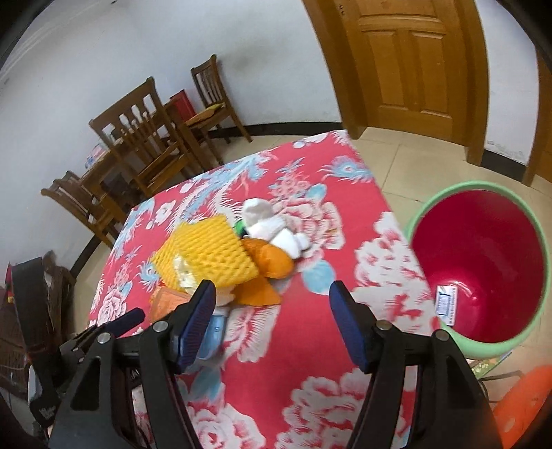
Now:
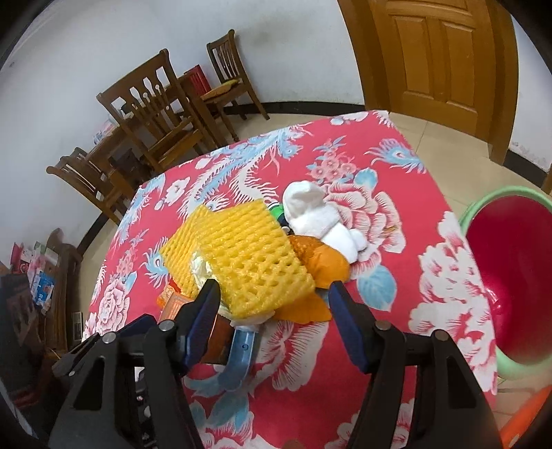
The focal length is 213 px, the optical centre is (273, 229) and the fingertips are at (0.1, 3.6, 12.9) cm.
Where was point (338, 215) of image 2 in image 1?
[286, 222]
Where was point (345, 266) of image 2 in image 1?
[288, 261]
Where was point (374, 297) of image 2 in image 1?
[316, 284]
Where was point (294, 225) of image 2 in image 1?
[249, 232]
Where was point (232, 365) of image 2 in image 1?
[207, 344]
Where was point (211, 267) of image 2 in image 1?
[186, 262]
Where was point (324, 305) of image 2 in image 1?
[275, 291]
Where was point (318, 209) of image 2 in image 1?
[267, 219]
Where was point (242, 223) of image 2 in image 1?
[208, 231]
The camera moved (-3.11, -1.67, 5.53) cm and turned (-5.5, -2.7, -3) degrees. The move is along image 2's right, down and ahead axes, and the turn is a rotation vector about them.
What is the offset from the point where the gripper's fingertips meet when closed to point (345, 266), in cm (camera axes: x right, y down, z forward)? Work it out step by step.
Same point in image 1: (288, 261)
Lens distortion: too large to triangulate
Depth ≈ 15.0 cm
Right of the camera ≈ 5.3 cm
Down from the camera ≈ 2.8 cm
Offset = (right, down, depth) − fingertips = (5.3, 2.8, 15.0) − (0.1, 3.6, 12.9) = (5.2, -0.8, 2.1) cm
Would closing now pinch that exact spot? no
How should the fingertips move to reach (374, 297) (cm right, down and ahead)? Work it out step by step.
Same point in image 1: (316, 284)
Lens distortion: too large to triangulate
Depth ≈ 14.9 cm
Right of the camera ≈ 8.0 cm
Down from the camera ≈ 5.4 cm
Offset = (right, down, depth) − fingertips = (8.0, 5.4, 14.9) − (0.1, 3.6, 12.9) = (7.9, 1.8, 2.0) cm
Would closing now pinch that exact spot? no
